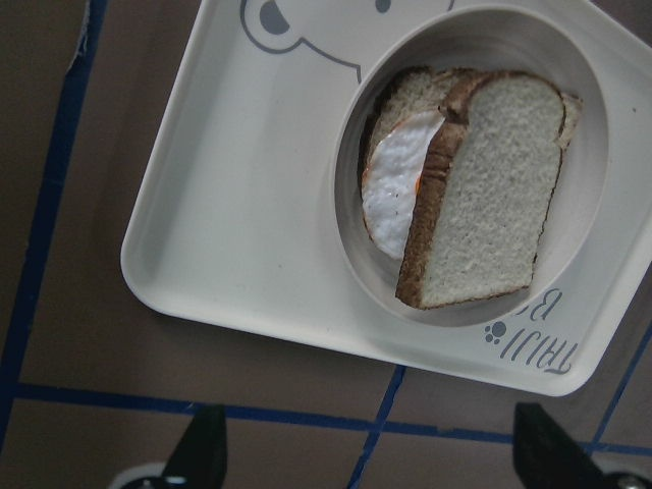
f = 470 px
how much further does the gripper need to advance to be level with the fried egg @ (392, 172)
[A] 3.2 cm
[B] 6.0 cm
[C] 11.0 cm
[C] 11.0 cm
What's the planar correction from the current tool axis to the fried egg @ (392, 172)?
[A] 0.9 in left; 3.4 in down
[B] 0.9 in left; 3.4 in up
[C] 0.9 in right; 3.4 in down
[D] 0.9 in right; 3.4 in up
[D] 0.9 in right; 3.4 in up
